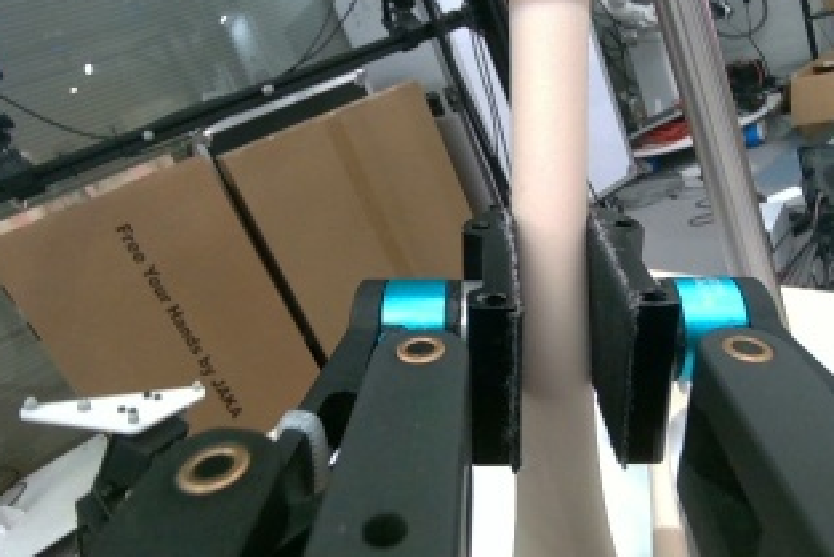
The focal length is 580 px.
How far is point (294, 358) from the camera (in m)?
1.98
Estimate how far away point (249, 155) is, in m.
1.85
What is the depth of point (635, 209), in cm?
259.0
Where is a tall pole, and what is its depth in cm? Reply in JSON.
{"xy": [688, 89], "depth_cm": 22.4}
